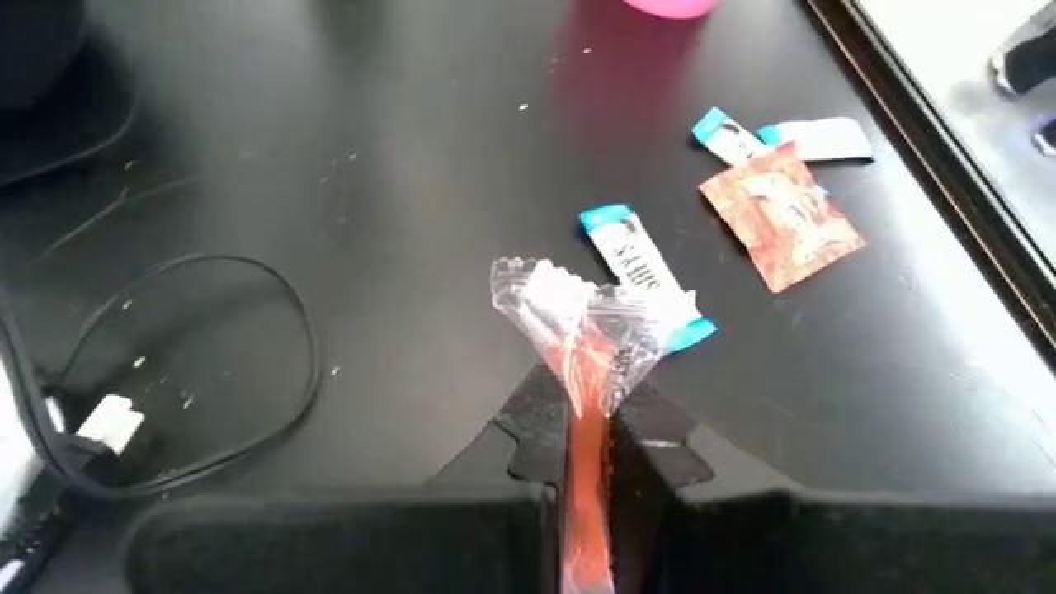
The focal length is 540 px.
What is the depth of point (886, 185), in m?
0.39
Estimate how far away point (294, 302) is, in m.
0.26
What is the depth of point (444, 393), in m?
0.26
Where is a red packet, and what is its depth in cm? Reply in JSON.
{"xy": [797, 233], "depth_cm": 33.5}
